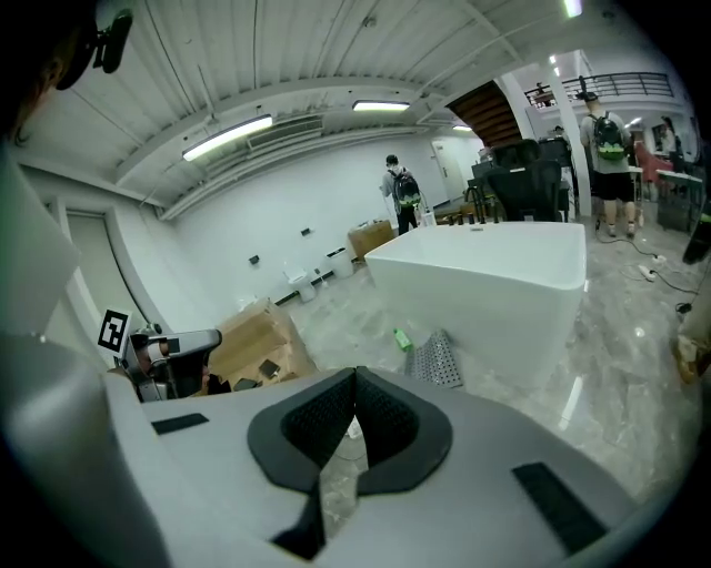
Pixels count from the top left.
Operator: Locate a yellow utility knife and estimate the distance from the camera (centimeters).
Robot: The camera can't see the yellow utility knife from here.
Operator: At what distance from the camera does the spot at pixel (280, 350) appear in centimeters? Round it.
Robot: The depth is 89 centimetres.
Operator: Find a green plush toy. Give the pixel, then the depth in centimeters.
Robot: I can't spot any green plush toy.
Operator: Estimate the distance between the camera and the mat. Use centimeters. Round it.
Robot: Maybe 86 centimetres.
